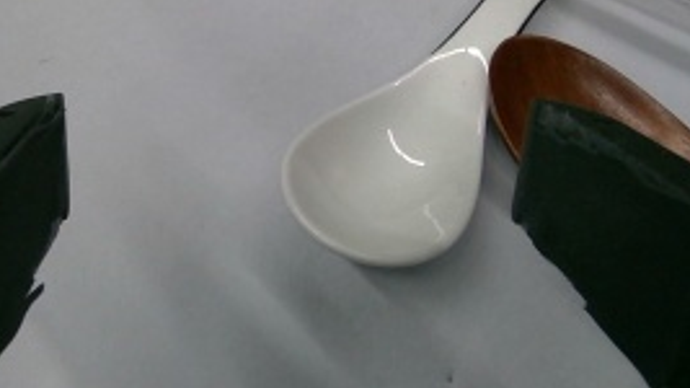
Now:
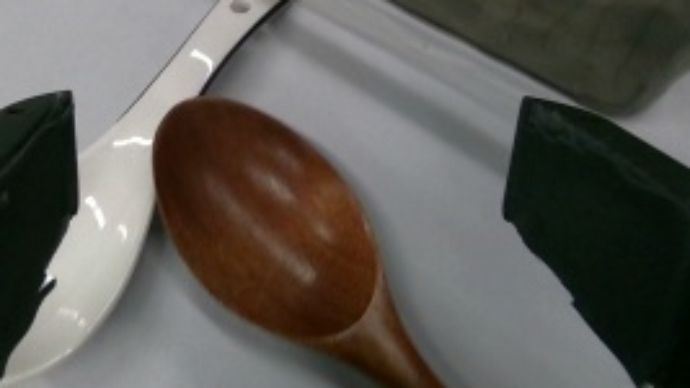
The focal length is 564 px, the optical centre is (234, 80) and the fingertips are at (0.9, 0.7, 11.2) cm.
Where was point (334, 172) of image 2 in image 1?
[677, 119]
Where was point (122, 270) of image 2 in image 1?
[472, 184]
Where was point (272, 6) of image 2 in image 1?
out of view
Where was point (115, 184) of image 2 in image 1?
[443, 107]
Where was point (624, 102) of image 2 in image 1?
out of view
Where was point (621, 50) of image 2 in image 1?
out of view
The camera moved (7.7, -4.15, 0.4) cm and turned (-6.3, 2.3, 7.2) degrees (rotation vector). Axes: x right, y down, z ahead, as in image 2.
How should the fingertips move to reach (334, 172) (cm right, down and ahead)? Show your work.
In image 1: (677, 119)
Lens distortion: small
With the camera's turn undone = (677, 119) rotated by (6.3, -2.3, -7.2) degrees = (641, 4)
Parallax in x = 641 - 334 = 307 px
Pixels from centre = 641 - 234 = 407 px
Depth = (focal length × move right - pixels from centre × move ahead) / parallax = (564 × 7.7 - 407 × 0.4) / 307 = (4342.8 - 162.8) / 307 = 4180 / 307 = 13.6 cm
Right of the camera = (x - centre x) × depth / focal length = (334 - 234) × 13.6 / 564 = 2.4 cm
Down from the camera = (y - centre y) × depth / focal length = (172 - 80) × 13.6 / 564 = 2.2 cm
From the fingertips = (right, down, depth) - fingertips = (2.4, 2.2, 13.6) - (0.9, 0.7, 11.2) = (1.5, 1.5, 2.4) cm
Is that point where the fingertips would close? no
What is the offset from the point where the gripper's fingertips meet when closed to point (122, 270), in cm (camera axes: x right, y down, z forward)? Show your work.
In image 1: (472, 184)
Lens distortion: small
With the camera's turn undone = (472, 184) rotated by (6.3, -2.3, -7.2) degrees = (450, 92)
Parallax in x = 450 - 122 = 328 px
Pixels from centre = 450 - 234 = 216 px
Depth = (focal length × move right - pixels from centre × move ahead) / parallax = (564 × 7.7 - 216 × 0.4) / 328 = (4342.8 - 86.4) / 328 = 4256.4 / 328 = 13.0 cm
Right of the camera = (x - centre x) × depth / focal length = (122 - 234) × 13.0 / 564 = -2.6 cm
Down from the camera = (y - centre y) × depth / focal length = (270 - 80) × 13.0 / 564 = 4.4 cm
From the fingertips = (right, down, depth) - fingertips = (-2.6, 4.4, 13.0) - (0.9, 0.7, 11.2) = (-3.5, 3.7, 1.8) cm
Is that point where the fingertips would close? no
